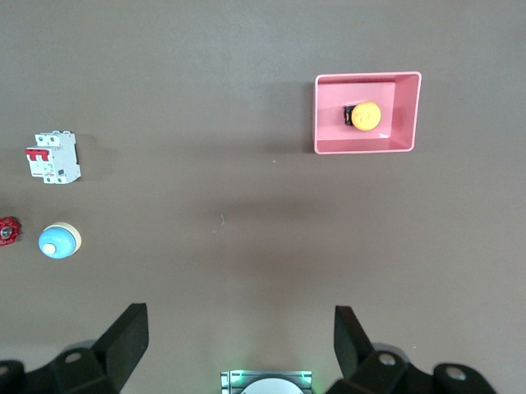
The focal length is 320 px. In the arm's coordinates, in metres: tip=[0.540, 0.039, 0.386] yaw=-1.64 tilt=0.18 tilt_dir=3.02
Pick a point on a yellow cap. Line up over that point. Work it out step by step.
Yellow cap: pixel (366, 116)
Spot straight below the gripper: (257, 166)
Error right in the picture ≈ 0.151 m
Error up in the picture ≈ 0.084 m
Picture right, in the arm's axes = (cos(yaw), sin(yaw)) = (cos(-1.64), sin(-1.64)) = (-0.069, -0.998)
Picture up, in the arm's axes = (-sin(yaw), cos(yaw)) = (0.998, -0.069)
Move = error right * picture right + error up * picture up = 0.151 * (-0.069, -0.998) + 0.084 * (0.998, -0.069) = (0.073, -0.156) m
New position = tip + move = (0.540, 0.039) + (0.073, -0.156) = (0.613, -0.117) m
Length of the move = sqrt(0.073^2 + (-0.156)^2) = 0.172 m
Lined up before moving (within 0.02 m)? 0.172 >= 0.02, so no
